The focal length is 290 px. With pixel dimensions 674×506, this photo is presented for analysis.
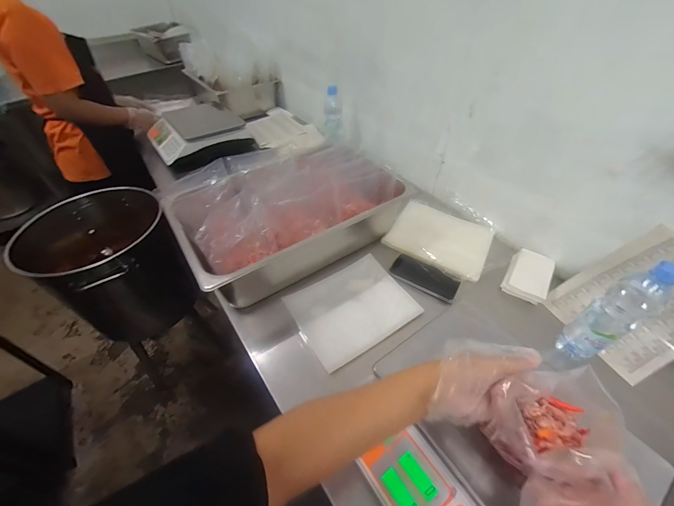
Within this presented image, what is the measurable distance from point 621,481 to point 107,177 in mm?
1326

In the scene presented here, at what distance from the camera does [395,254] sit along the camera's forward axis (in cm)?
73.7

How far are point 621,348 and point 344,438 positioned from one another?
2.094 ft

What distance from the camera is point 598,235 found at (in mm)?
615

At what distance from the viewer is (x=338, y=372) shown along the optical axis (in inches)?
21.56

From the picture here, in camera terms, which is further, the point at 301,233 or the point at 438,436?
the point at 301,233

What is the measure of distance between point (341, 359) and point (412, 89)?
2.197 ft

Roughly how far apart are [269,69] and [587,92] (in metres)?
1.005

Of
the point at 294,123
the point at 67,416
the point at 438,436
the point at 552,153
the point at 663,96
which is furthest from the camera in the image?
the point at 294,123

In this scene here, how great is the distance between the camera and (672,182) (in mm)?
475

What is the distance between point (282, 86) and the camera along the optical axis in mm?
1190

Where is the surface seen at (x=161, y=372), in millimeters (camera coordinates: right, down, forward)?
(-745, 509, 1233)

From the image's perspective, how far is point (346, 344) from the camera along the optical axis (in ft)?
1.901

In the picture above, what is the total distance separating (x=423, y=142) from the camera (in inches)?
32.21

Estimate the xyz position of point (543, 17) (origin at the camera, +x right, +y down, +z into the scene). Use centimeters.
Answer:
(39.9, -45.6, 56.2)

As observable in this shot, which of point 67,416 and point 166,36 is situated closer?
point 67,416

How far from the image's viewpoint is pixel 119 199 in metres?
0.873

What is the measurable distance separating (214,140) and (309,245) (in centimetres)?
65.8

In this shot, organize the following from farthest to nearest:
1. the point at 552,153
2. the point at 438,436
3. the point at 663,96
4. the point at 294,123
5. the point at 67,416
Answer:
the point at 294,123
the point at 67,416
the point at 552,153
the point at 663,96
the point at 438,436

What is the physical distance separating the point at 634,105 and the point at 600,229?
238mm

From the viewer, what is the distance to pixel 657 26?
1.629 ft

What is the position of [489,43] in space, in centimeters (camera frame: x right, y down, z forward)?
(32.6, -44.7, 61.9)

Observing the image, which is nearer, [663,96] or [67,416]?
[663,96]
